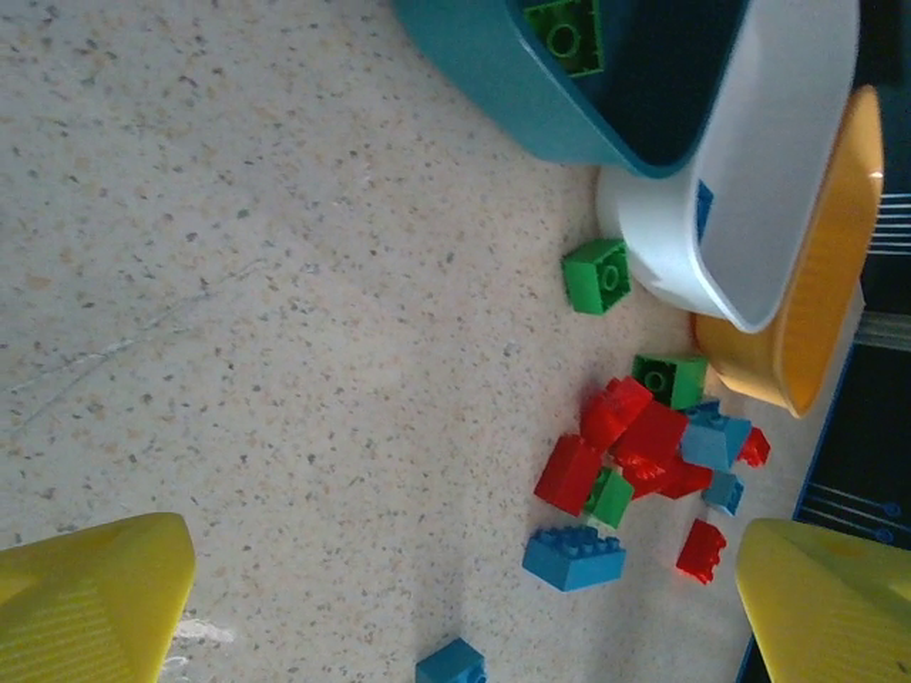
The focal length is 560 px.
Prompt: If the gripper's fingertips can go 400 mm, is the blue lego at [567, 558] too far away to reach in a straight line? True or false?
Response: False.

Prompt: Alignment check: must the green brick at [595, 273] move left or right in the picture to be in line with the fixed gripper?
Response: Left.

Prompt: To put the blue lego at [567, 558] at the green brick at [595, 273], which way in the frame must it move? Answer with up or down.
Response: Up.

